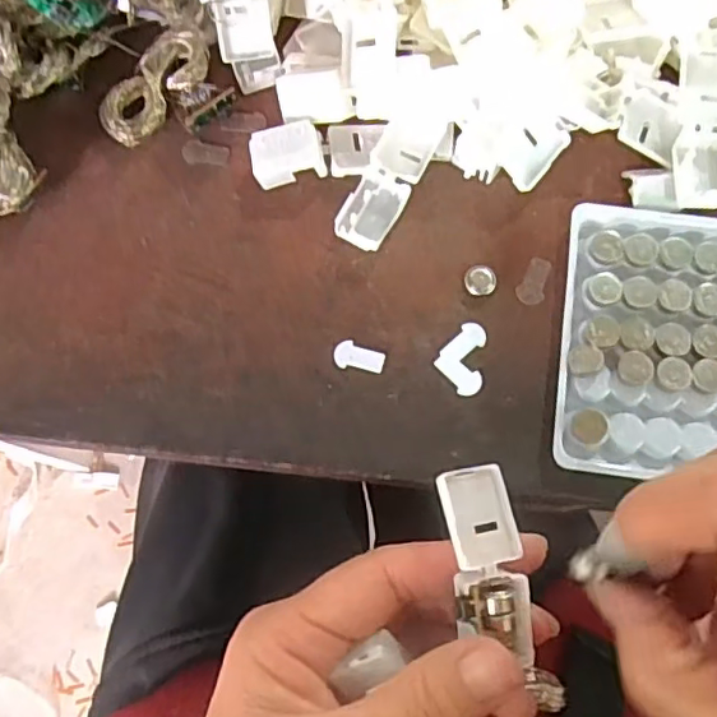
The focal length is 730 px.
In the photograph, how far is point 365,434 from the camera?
245 millimetres

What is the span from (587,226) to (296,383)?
0.12 metres

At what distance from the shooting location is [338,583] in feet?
0.69

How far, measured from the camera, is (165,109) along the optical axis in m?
0.27

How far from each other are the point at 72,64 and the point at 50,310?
0.09m

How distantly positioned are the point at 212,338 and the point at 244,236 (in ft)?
0.13

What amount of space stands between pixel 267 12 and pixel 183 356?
0.13 m

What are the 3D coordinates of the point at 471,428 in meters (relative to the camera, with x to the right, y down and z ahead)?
(0.038, 0.024, 0.245)

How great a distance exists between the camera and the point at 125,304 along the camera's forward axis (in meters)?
0.26

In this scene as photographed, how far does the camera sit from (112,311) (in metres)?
0.26

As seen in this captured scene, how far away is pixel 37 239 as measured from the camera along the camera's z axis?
26.6 cm

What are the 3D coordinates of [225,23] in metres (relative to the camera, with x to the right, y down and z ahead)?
(-0.048, -0.121, 0.263)

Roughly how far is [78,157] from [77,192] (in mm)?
15

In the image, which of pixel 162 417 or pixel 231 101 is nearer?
pixel 162 417

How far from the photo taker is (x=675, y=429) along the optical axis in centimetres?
23.8

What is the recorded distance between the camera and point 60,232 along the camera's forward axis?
0.27m

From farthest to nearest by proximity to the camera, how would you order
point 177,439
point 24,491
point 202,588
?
point 24,491, point 202,588, point 177,439

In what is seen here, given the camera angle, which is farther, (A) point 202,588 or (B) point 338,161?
(A) point 202,588

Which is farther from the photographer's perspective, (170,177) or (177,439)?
(170,177)

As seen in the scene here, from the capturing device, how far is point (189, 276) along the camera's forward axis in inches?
10.27

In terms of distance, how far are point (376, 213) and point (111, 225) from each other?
0.321 feet

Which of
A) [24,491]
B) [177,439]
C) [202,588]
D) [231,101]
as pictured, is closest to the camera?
[177,439]

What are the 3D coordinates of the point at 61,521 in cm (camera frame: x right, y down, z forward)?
(-38.8, 21.3, 95.0)
